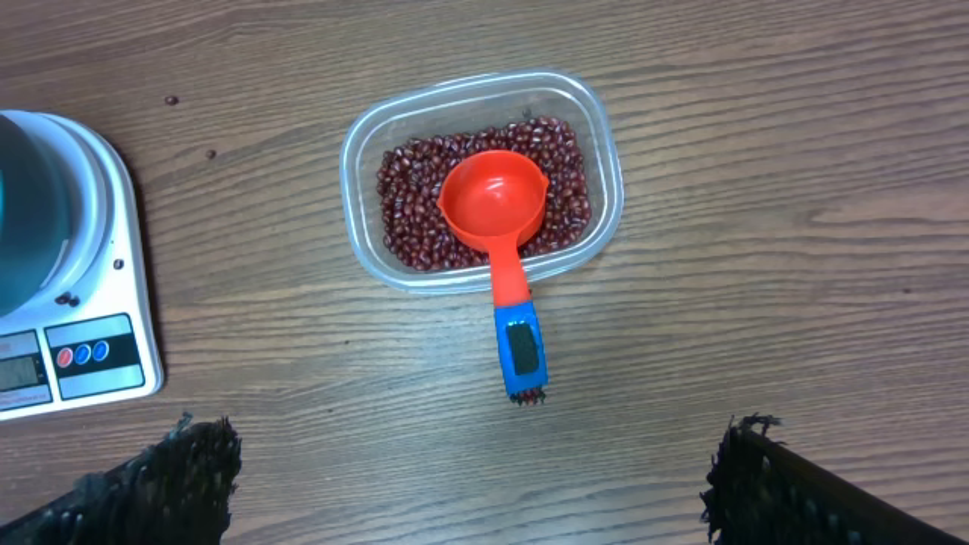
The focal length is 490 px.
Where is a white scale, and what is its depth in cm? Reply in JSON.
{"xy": [79, 348], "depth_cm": 35.5}
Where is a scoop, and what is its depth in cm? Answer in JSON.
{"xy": [495, 183], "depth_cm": 32.0}
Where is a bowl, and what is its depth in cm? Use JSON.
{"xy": [465, 105], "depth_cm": 29.3}
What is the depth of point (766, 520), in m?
0.081
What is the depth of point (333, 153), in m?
0.365
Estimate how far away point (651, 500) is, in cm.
33.1
